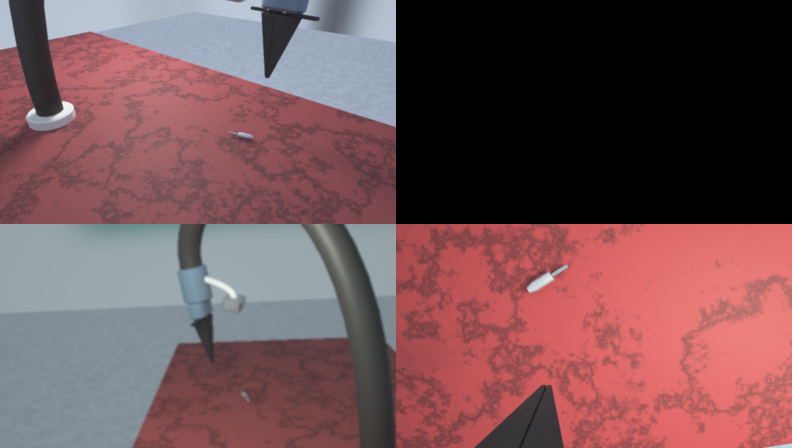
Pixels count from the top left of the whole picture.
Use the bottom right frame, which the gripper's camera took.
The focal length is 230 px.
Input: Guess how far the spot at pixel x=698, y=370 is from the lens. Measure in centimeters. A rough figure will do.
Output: The camera is 25 cm from the spot at pixel x=698, y=370.
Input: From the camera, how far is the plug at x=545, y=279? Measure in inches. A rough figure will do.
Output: Close to 9 in.
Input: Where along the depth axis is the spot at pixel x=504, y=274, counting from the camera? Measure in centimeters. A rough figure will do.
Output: It's 23 cm away.
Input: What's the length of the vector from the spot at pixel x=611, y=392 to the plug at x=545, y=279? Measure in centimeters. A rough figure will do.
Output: approx 13 cm
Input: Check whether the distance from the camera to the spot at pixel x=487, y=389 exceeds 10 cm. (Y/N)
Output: Y
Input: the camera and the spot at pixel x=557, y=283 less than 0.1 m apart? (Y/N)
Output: N
